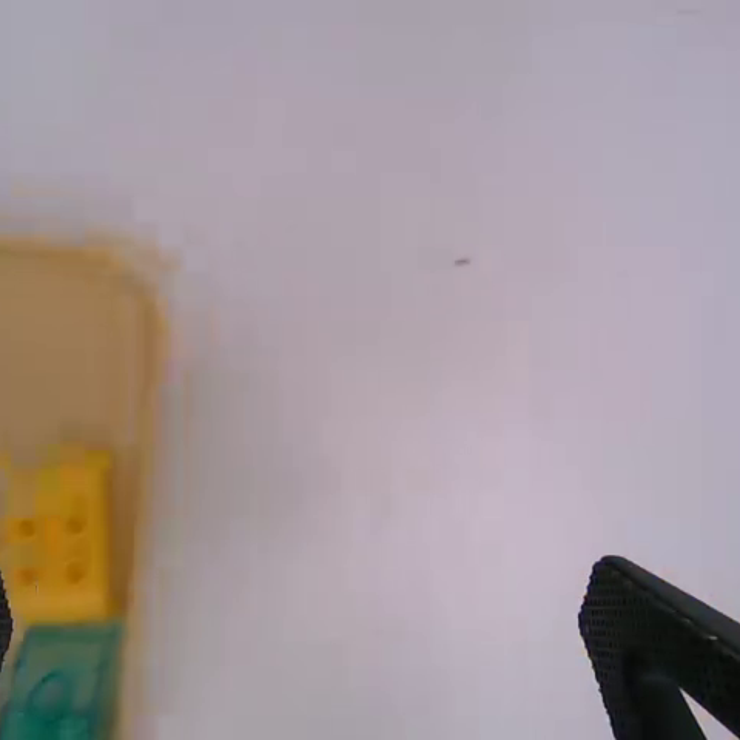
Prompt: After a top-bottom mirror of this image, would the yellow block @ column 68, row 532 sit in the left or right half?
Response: Left.

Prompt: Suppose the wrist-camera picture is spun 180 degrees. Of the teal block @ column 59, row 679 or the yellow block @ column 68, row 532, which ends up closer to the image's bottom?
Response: The yellow block.

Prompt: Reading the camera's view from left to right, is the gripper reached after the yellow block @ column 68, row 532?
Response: Yes.

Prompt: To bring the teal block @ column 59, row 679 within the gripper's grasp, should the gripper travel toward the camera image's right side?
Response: No.

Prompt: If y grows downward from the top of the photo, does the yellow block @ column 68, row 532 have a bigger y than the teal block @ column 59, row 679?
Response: No.

